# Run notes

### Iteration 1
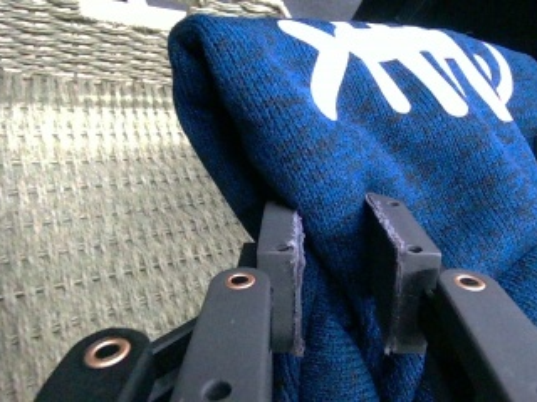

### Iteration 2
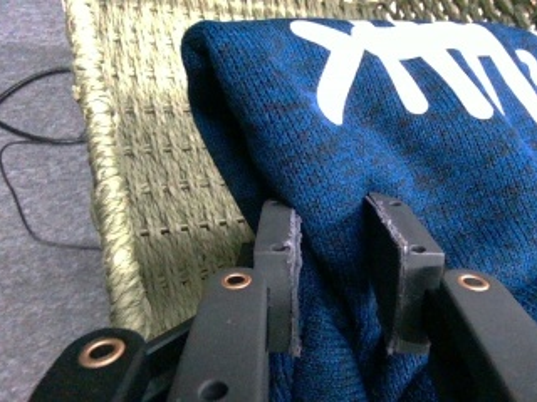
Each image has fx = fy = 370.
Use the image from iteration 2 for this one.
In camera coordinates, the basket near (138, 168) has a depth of 0.209 m.
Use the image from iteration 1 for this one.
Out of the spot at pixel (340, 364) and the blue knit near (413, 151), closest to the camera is the spot at pixel (340, 364).
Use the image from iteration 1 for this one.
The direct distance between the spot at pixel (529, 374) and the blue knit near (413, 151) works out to 0.077 m.
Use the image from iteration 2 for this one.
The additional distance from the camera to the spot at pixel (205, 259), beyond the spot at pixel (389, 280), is 0.123 m.
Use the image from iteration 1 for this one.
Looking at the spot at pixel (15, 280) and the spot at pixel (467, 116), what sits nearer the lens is the spot at pixel (467, 116).
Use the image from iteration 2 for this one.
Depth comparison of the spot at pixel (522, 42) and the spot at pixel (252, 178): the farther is the spot at pixel (522, 42).
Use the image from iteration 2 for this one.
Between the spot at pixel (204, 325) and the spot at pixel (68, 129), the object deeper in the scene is the spot at pixel (68, 129).
